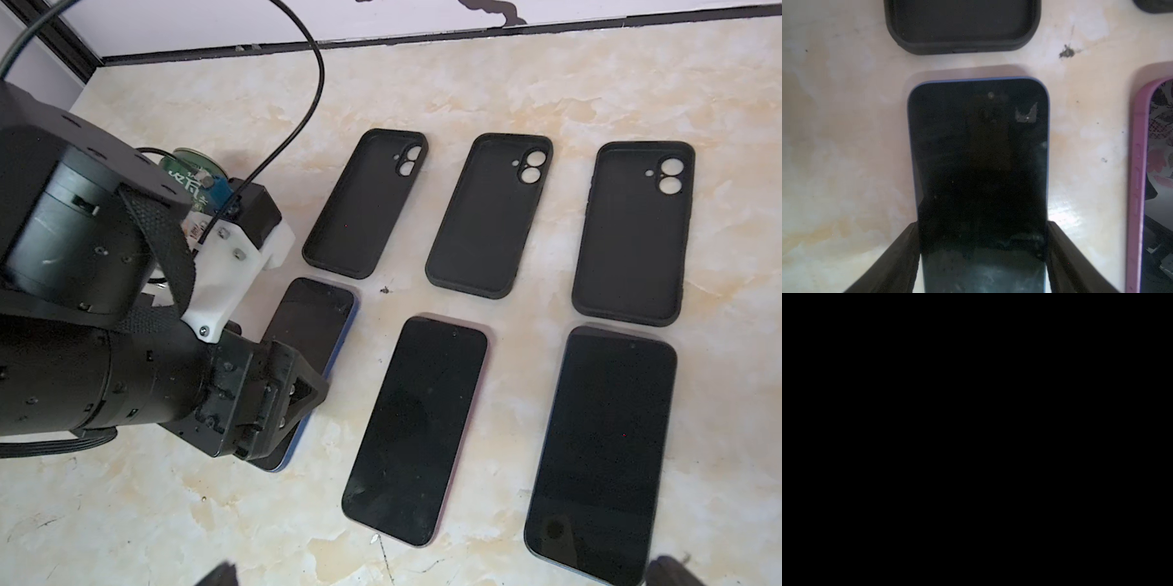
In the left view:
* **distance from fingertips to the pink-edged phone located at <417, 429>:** 217 mm
